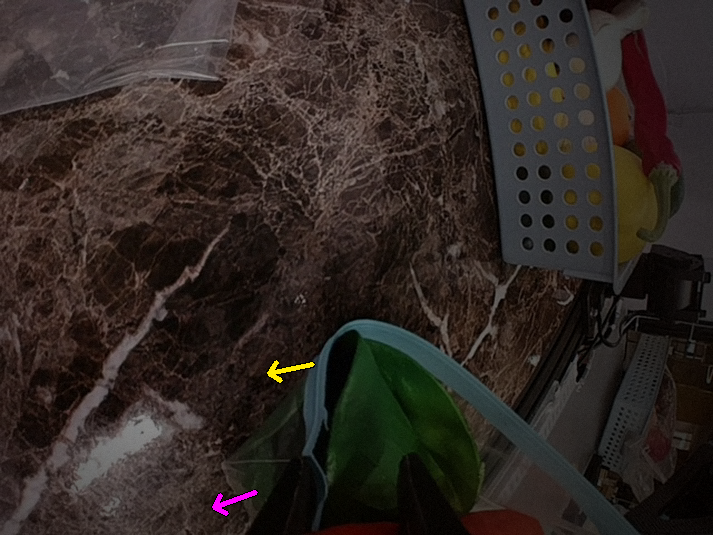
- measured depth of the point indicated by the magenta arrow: 13 centimeters
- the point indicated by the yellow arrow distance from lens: 14 centimeters
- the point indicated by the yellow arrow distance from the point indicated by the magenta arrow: 6 centimeters
